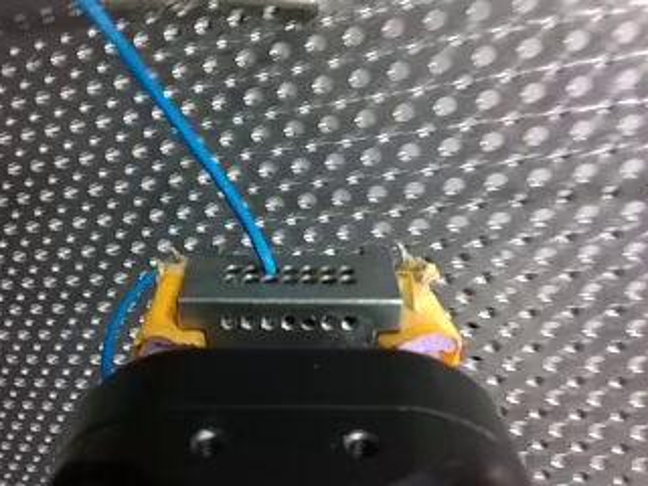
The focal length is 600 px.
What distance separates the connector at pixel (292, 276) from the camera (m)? Maybe 0.124 m.
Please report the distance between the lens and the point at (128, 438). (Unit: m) Depth: 0.072 m.
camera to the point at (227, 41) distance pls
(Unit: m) It's about 0.327 m away.
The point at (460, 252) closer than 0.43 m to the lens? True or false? true
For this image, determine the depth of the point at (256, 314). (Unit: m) Close to 0.119 m.
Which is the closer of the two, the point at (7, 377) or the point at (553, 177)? The point at (553, 177) is closest.
